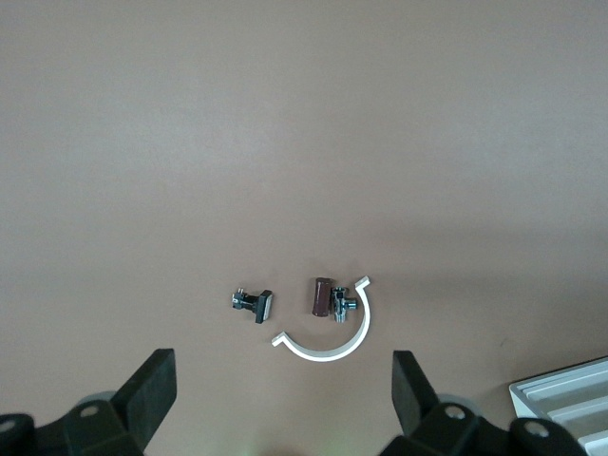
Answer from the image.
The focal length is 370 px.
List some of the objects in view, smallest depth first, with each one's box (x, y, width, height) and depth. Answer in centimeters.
dark brown cylinder: [313, 277, 19, 40]; 60.8 cm
black metal connector: [232, 288, 41, 36]; 61.5 cm
white plastic tray: [509, 357, 99, 99]; 62.3 cm
white curved plastic part: [272, 276, 98, 86]; 63.4 cm

